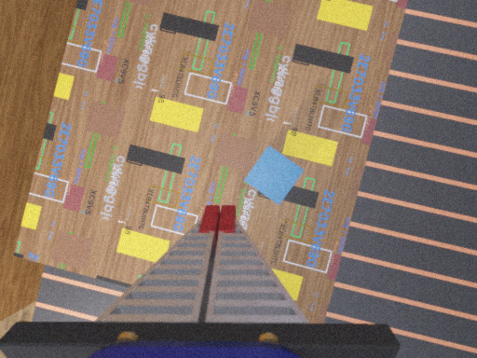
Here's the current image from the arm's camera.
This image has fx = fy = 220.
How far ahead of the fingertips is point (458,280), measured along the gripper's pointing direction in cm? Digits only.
7.3
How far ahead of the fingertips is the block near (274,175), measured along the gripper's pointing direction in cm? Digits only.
8.6
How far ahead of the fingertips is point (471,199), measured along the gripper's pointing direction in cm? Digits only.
10.8
